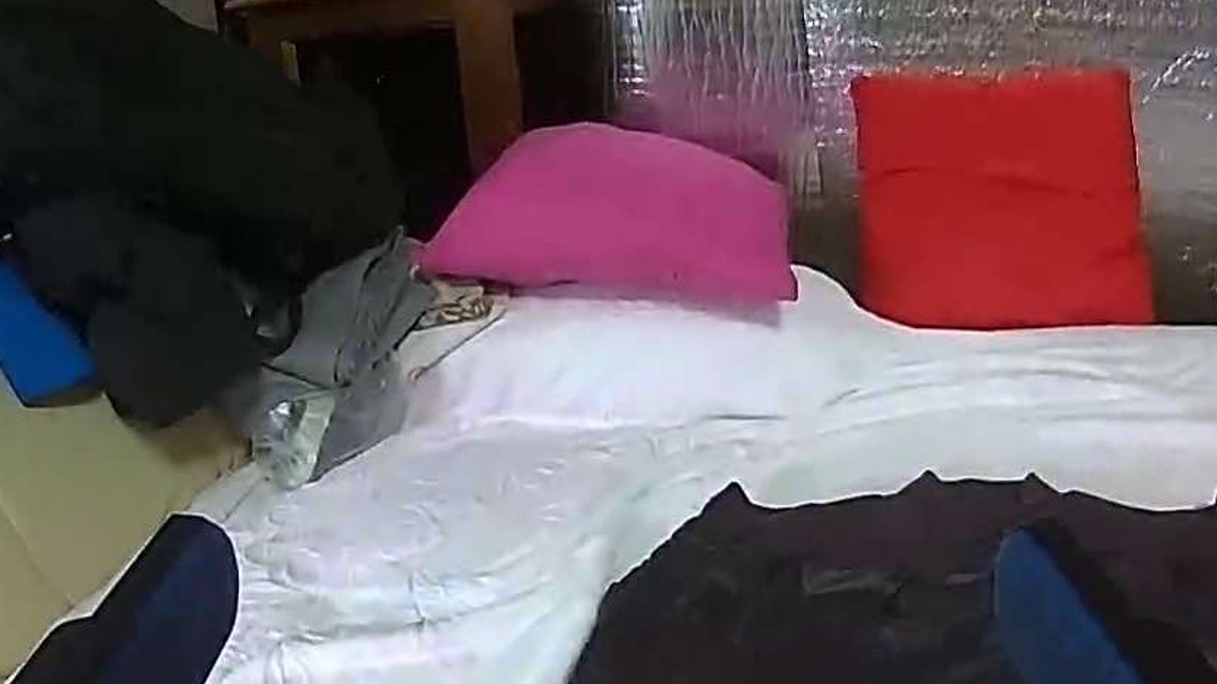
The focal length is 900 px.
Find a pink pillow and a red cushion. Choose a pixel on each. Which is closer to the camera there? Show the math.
Pink pillow: pixel (626, 213), depth ≈ 95.4 cm
Red cushion: pixel (999, 192), depth ≈ 109.9 cm
Compare the depths: 95.4 < 109.9
Answer: pink pillow
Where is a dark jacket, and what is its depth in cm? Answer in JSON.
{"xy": [161, 186], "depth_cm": 73.3}
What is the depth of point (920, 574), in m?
0.542
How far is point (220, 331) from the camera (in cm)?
77.2
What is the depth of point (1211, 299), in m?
1.170
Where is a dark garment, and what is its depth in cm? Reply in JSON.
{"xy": [797, 681], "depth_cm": 45.9}
